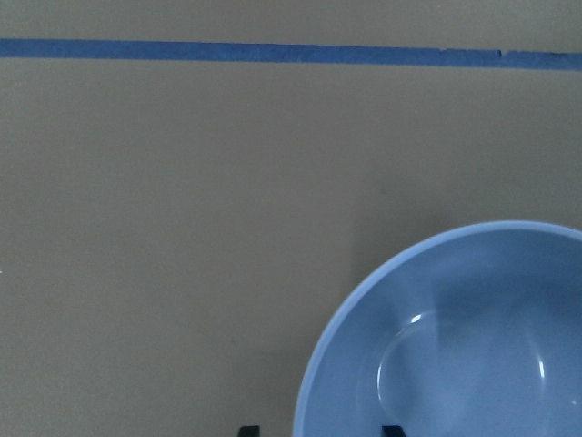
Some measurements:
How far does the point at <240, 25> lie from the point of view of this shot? About 217 mm.
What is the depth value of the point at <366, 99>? About 216 mm.
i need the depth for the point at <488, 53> About 219 mm.
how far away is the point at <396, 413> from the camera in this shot About 193 mm.
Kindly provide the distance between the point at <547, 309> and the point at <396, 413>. About 84 mm.
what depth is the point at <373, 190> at About 214 mm.
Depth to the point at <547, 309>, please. About 192 mm.
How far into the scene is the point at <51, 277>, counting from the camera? About 208 mm.
